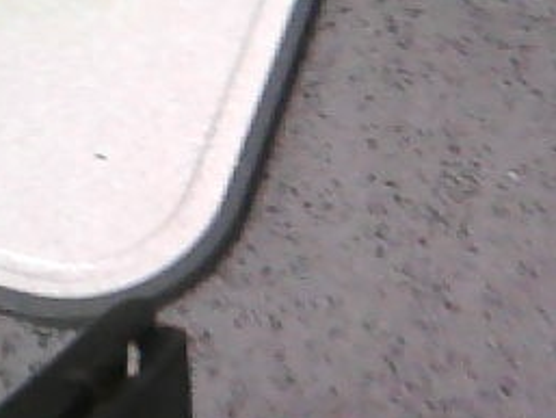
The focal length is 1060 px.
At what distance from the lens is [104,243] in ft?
0.975

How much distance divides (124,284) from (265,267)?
37 mm

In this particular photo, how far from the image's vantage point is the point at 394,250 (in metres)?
0.302

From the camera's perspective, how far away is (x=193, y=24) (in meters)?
0.332

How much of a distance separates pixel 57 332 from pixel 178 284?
33 millimetres

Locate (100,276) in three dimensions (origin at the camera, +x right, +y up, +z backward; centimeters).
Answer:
(-4.6, -1.7, -29.2)

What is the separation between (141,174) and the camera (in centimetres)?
30.7

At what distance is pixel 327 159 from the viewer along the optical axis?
0.316 metres

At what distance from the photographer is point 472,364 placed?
286 mm

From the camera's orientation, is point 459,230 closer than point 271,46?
Yes

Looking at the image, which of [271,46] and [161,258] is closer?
[161,258]

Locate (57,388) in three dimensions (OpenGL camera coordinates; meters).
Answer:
(-0.018, -0.015, -0.097)

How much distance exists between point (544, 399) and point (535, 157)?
0.073 m

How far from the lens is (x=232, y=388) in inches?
11.23

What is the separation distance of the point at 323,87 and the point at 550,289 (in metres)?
0.092

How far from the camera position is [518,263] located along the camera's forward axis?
0.981ft

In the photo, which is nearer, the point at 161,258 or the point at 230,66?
the point at 161,258

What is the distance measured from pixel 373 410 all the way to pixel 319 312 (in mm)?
30

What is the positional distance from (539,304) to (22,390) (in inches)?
8.52

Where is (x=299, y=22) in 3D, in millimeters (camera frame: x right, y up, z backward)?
(6, 58, -332)

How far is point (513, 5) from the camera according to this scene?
34.2 cm
